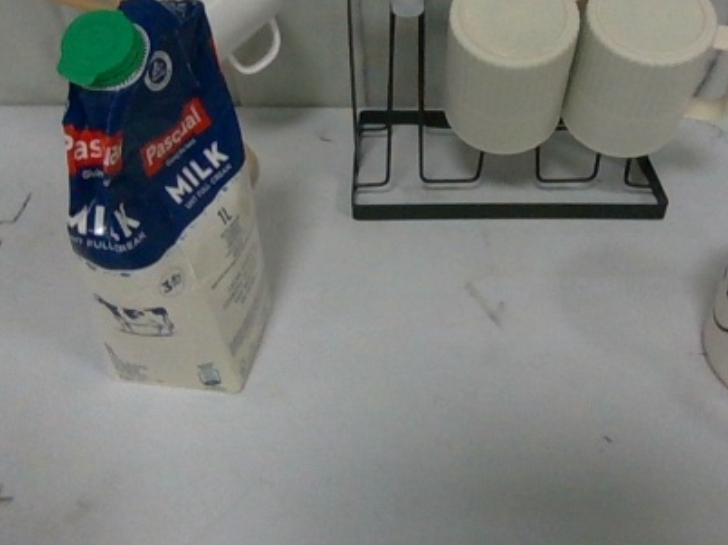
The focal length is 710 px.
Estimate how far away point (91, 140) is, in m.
0.294
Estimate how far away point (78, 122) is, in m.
0.290
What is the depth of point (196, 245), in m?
0.338
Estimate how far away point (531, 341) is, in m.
0.447
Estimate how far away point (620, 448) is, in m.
0.367
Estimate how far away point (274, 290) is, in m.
0.430
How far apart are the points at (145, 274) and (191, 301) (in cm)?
2.8
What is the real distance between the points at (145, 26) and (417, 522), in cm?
26.9
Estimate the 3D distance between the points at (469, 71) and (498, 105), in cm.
3.1
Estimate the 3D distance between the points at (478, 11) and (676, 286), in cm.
22.6
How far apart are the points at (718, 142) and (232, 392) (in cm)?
43.4
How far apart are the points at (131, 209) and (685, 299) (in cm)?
35.0
